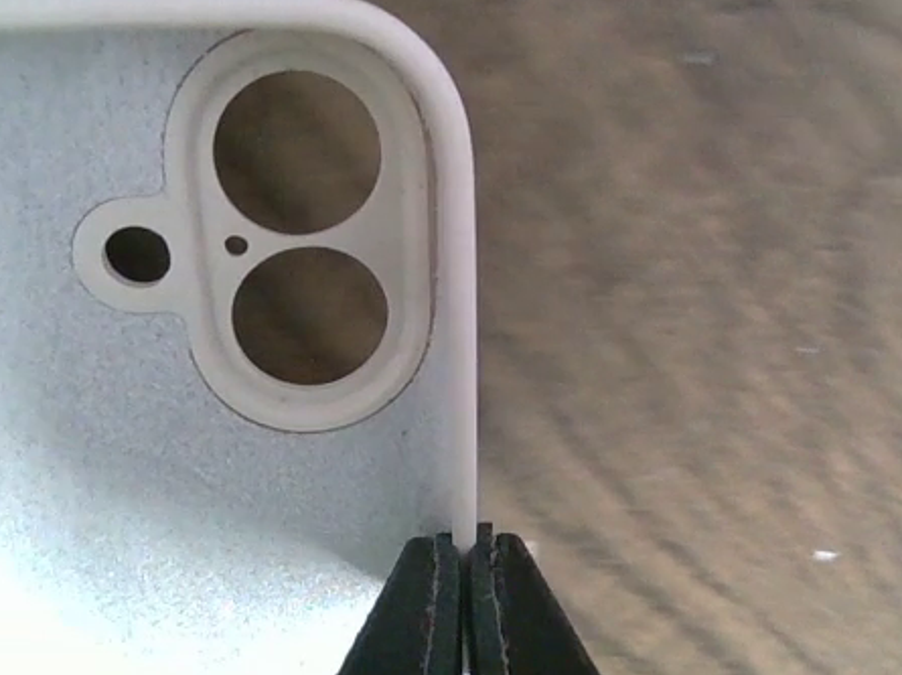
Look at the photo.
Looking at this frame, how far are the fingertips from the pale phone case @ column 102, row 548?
45 millimetres.

